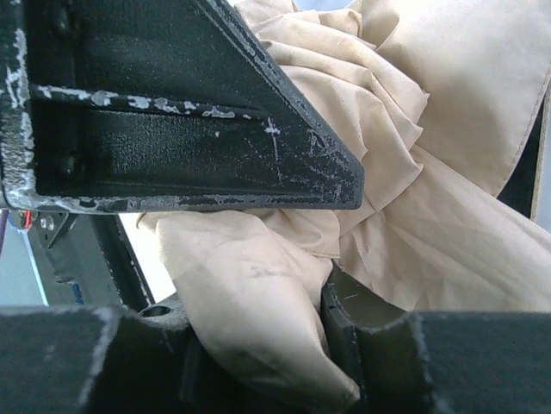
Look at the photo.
the surface at column 81, row 188 camera depth - 3.2 in.
the surface at column 274, row 225 depth value - 4.0 in.
closest to lens, the surface at column 105, row 108 or the surface at column 77, row 240 - The surface at column 105, row 108.
measured depth of the surface at column 259, row 190 - 3.8 in.
the surface at column 421, row 122 camera depth - 5.9 in.
the surface at column 517, row 15 depth - 5.2 in.
